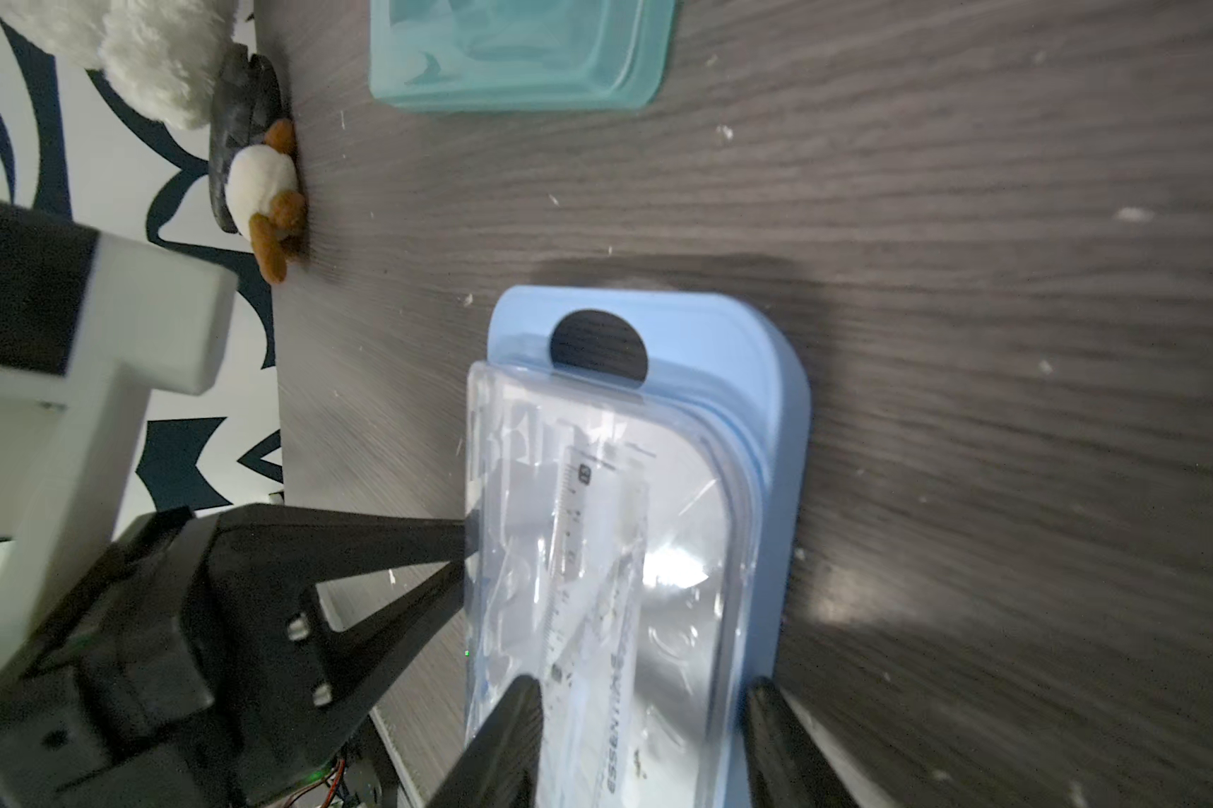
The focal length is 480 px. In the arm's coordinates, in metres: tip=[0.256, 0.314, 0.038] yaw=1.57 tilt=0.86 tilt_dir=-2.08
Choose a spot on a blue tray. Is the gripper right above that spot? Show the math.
Blue tray: at (771, 454)
Where the gripper would land: (663, 695)
Gap right in the picture ≈ 0.018 m
Gap up in the picture ≈ 0.047 m
Picture right, in the arm's axes = (cos(yaw), sin(yaw)) = (cos(1.57), sin(1.57)) = (0.001, 1.000)
Picture up, in the arm's axes = (-sin(yaw), cos(yaw)) = (-1.000, 0.001)
Move = gap right · picture right + gap up · picture up = 0.018 · (0.001, 1.000) + 0.047 · (-1.000, 0.001) = (-0.047, 0.018) m
New position = tip + move = (0.256, 0.314) + (-0.047, 0.018) = (0.209, 0.332) m
Distance to move = √((-0.047)² + 0.018²) = 0.050 m
Lined up (within 0.02 m)? 0.050 ≥ 0.02, so no
